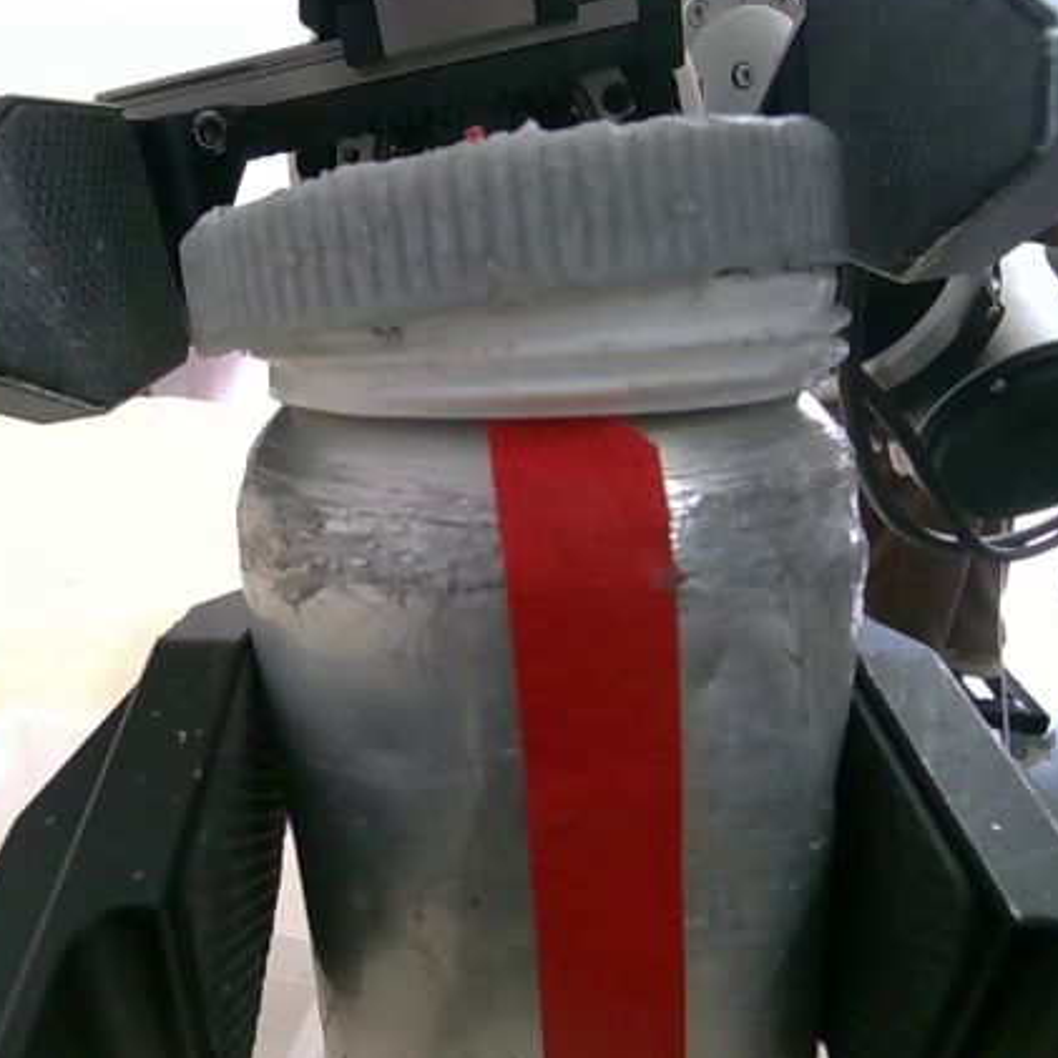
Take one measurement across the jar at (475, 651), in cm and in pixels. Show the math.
Real size ≈ 4.1 cm
Opposite edges: (262, 666), (852, 626)
Size in pixels = √((852 - 262)² + (666 - 626)²) = 591 px
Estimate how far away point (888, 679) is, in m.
0.07
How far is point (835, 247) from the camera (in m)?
0.06
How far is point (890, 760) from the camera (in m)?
0.07
